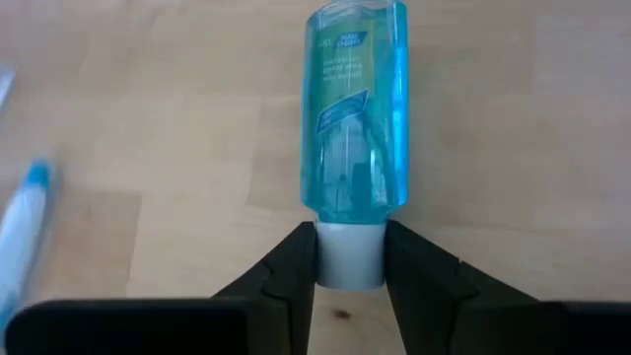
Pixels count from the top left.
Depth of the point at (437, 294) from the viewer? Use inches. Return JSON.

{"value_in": 2.6}

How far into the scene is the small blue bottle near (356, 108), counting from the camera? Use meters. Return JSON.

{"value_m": 0.092}

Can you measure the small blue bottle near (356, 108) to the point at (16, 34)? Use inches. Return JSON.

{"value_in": 8.2}

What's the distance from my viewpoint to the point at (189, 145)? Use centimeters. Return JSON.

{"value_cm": 13.8}

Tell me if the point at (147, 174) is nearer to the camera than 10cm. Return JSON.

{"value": false}

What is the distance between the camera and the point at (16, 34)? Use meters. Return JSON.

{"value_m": 0.178}

